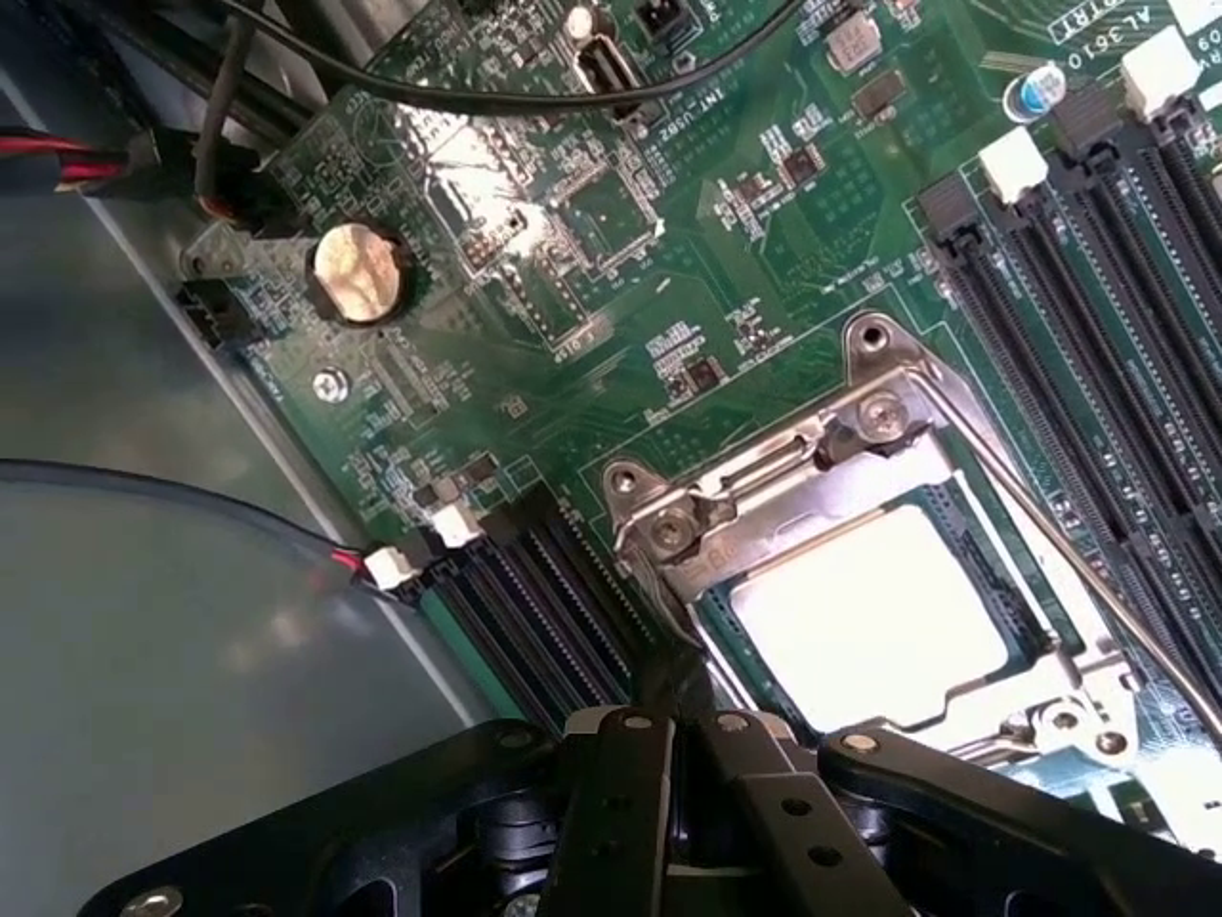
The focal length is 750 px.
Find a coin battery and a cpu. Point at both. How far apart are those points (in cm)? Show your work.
Coin battery: at (361, 274), depth ~ 15.4 cm
Cpu: at (867, 616), depth ~ 14.6 cm
Gap across the image ~ 12.2 cm
Depth gap = 15.4 - 14.6 = 0.8 cm
Distance = sqrt(gap across the image**2 + depth gap**2) = sqrt(12.2**2 + 0.8**2) = 12.2 cm
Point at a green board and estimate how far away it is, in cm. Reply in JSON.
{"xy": [631, 249], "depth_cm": 14.4}
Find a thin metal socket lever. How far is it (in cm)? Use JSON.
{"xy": [655, 602], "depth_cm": 16.1}
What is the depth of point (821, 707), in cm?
15.4
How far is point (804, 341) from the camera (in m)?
0.140
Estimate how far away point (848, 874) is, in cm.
7.3
